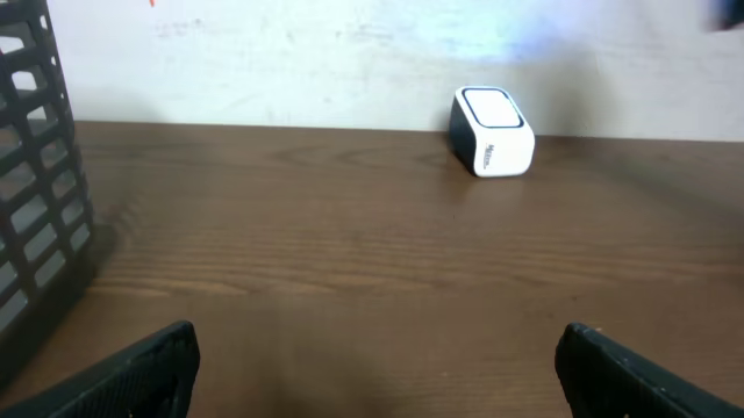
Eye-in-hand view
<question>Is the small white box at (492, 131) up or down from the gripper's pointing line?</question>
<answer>Down.</answer>
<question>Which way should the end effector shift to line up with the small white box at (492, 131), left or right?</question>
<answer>Right.</answer>
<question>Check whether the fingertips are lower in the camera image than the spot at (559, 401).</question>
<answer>No.</answer>
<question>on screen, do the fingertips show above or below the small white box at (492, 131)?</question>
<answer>Below.</answer>
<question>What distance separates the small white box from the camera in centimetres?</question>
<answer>48.8 cm.</answer>
